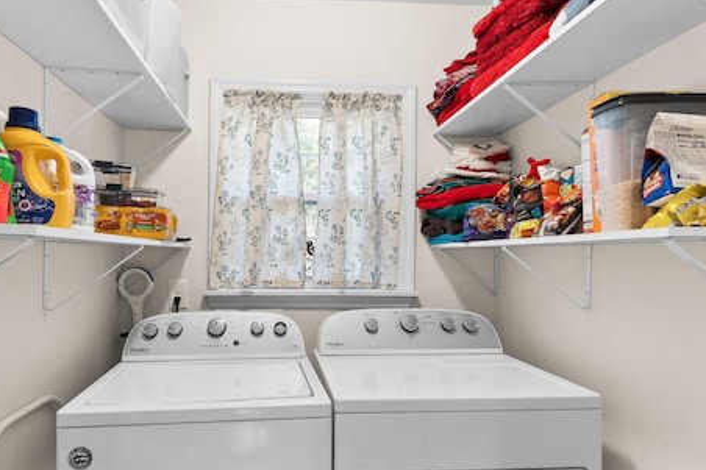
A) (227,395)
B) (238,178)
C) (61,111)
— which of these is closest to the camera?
(227,395)

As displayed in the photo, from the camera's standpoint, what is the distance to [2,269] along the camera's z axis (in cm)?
114

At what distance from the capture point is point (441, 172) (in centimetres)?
216

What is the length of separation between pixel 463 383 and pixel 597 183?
2.32 ft

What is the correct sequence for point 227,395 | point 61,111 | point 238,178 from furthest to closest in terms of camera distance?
1. point 238,178
2. point 61,111
3. point 227,395

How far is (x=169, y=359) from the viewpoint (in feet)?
5.43

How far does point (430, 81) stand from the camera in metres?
2.32

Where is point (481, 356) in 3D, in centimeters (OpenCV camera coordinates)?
(52, 51, 189)

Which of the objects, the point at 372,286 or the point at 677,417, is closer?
the point at 677,417

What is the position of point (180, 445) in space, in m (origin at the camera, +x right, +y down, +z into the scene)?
(-0.45, 0.55, 1.08)

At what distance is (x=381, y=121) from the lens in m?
2.25

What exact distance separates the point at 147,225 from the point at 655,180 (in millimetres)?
1516

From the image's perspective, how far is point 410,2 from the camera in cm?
230

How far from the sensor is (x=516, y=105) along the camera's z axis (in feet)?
6.19

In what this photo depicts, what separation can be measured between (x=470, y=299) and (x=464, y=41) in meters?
1.30

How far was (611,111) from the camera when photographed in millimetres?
1103

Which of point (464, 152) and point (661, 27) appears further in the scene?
point (464, 152)

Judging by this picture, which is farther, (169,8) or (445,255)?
(445,255)

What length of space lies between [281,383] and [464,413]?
550mm

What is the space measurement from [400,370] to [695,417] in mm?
801

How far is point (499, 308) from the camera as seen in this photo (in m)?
2.29

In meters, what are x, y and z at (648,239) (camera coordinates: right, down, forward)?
(0.56, 0.01, 0.92)

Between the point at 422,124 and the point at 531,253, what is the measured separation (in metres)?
0.84
